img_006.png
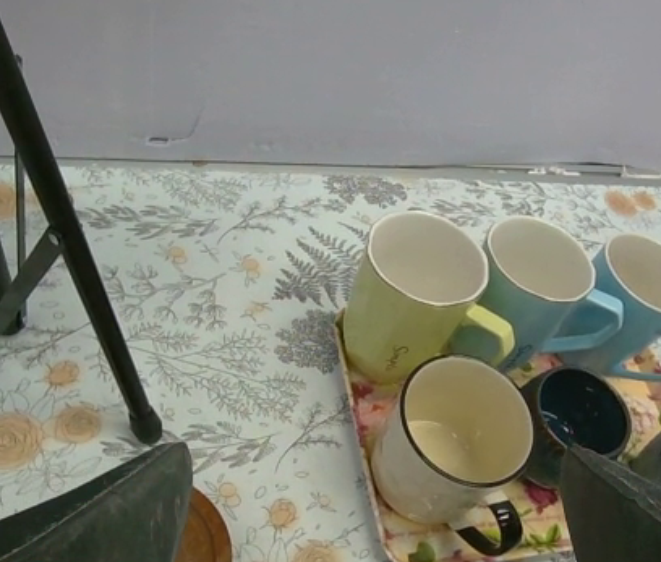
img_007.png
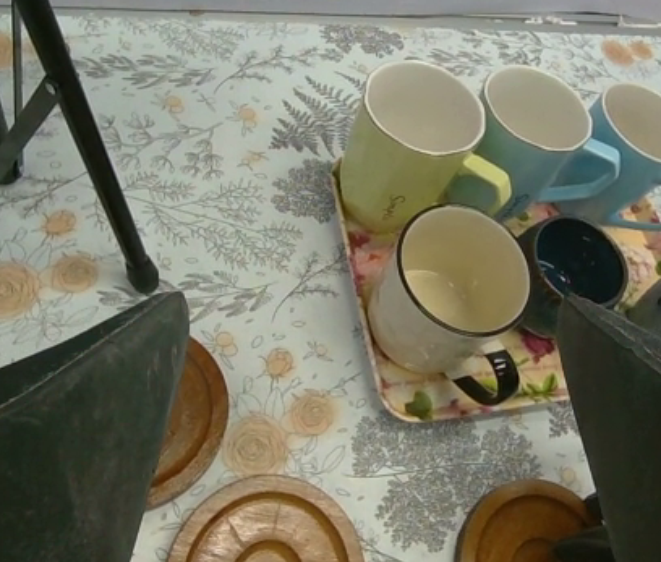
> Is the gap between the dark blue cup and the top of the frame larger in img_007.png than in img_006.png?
No.
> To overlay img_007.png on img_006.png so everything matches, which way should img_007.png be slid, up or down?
Down.
